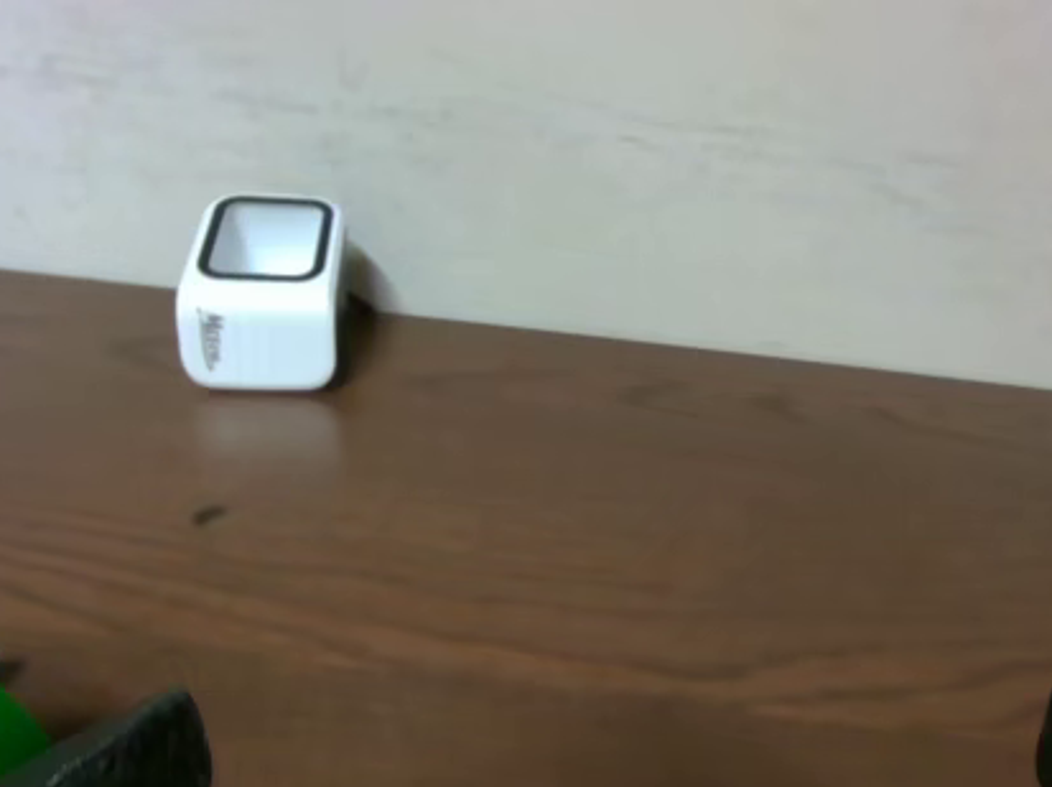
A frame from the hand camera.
width (the white barcode scanner) = 8.6 cm.
